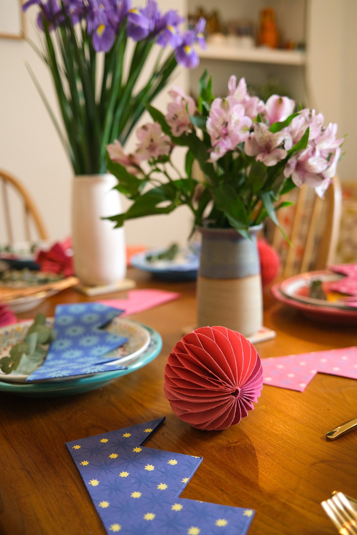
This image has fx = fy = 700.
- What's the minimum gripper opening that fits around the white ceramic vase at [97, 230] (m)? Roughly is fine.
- 0.11 m
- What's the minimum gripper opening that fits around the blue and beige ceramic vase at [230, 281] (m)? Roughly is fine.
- 0.10 m
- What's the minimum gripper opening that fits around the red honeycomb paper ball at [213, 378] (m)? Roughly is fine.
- 0.13 m
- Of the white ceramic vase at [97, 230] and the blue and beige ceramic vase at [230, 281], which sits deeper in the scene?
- the white ceramic vase
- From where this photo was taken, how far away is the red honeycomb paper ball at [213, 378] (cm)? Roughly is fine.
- 90 cm
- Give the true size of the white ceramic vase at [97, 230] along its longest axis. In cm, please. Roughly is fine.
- 24 cm
